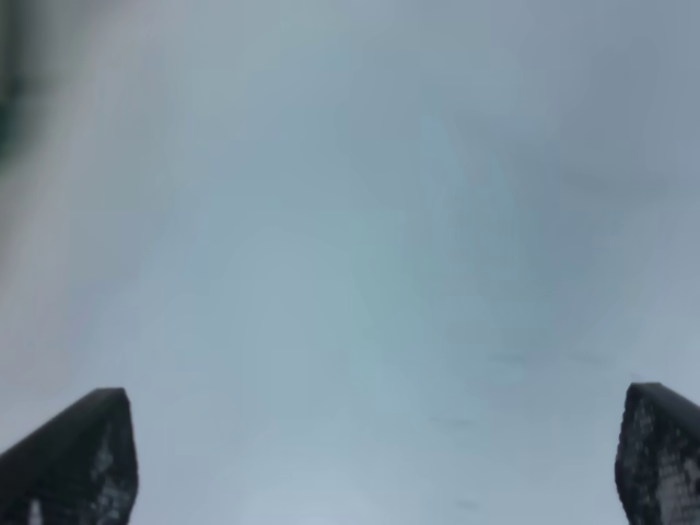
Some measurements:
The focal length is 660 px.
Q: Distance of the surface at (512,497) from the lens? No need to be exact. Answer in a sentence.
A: The camera is separated from the surface at (512,497) by 284 mm.
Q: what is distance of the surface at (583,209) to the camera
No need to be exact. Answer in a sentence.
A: The surface at (583,209) lies at roughly 265 mm from the camera.
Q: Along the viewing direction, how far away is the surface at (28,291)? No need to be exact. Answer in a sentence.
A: The surface at (28,291) appears at a camera distance of 279 mm.
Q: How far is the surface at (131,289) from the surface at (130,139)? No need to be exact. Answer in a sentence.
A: Measured point to point, the surface at (131,289) and the surface at (130,139) are 61 mm apart.
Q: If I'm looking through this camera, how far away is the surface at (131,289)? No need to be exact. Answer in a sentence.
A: From the lens, the surface at (131,289) is about 278 mm away.
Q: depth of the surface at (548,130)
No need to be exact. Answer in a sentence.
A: Relative to the camera, the surface at (548,130) sits at a depth of 261 mm.
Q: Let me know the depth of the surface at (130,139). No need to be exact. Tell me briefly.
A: The surface at (130,139) is at a depth of 268 mm.
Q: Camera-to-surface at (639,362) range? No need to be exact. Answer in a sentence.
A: The distance from the camera to the surface at (639,362) is 273 mm.
